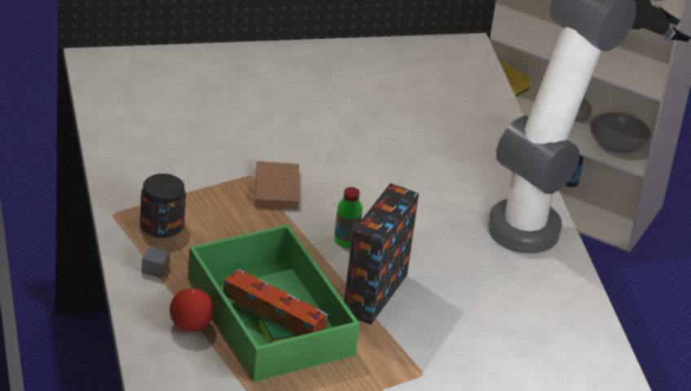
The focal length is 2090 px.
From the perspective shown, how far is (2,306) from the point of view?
331.0 cm

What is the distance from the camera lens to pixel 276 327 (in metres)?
3.741

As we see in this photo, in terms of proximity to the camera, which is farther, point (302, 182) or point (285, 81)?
point (285, 81)

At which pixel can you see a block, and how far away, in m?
(156, 261), 3.844 m

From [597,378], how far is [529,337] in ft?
0.502

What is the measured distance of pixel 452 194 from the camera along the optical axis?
13.612 ft

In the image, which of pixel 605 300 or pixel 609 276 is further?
pixel 609 276

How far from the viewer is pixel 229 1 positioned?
444.4 centimetres

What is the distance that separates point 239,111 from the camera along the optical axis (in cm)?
430.8

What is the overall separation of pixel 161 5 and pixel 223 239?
764 mm

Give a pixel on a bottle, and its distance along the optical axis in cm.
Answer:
[347,217], 394.0 cm

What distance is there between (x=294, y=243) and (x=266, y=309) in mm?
179

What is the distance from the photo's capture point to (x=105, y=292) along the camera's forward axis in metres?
3.837

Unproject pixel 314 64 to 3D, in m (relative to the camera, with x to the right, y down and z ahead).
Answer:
(-0.065, -0.280, 4.470)

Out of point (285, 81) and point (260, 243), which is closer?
point (260, 243)

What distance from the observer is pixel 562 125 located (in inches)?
153.25

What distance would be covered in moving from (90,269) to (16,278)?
251 millimetres

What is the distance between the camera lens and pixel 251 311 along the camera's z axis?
12.484 ft

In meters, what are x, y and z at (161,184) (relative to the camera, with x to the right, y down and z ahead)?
(-0.345, -0.021, 3.926)
